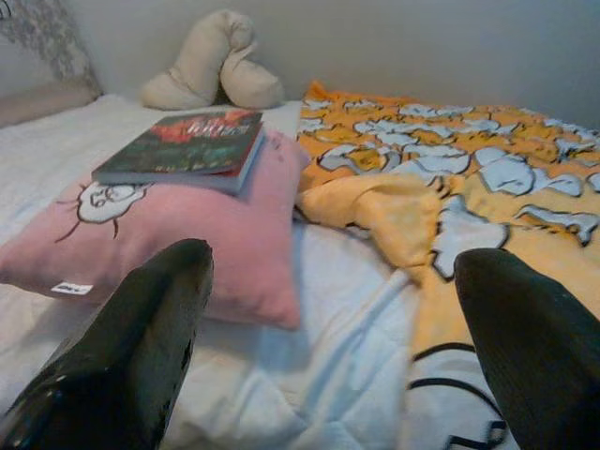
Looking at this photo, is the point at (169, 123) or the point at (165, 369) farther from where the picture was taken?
The point at (169, 123)
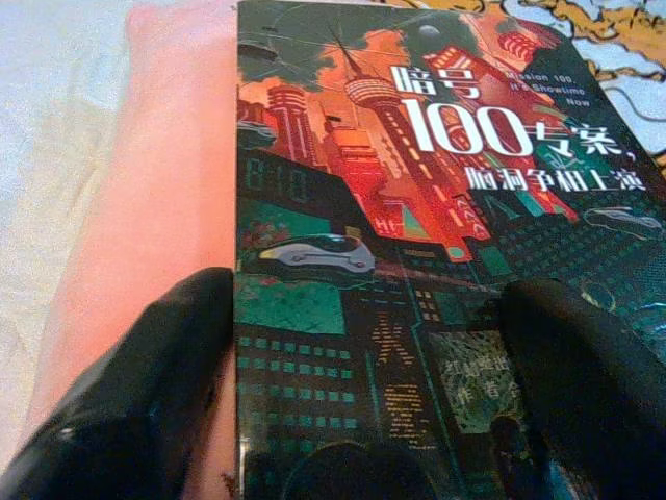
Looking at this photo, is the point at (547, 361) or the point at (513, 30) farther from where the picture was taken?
The point at (513, 30)
